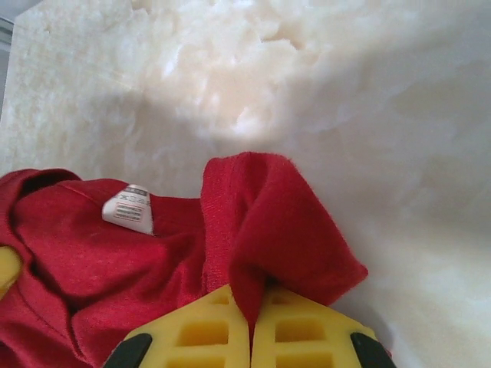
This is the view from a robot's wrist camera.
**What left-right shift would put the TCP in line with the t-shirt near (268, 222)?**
I'd say 5 millimeters right.

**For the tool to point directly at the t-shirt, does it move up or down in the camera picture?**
Up, in the image.

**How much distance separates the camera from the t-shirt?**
Depth: 78 millimeters.

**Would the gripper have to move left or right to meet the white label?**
Going by the photo, left.

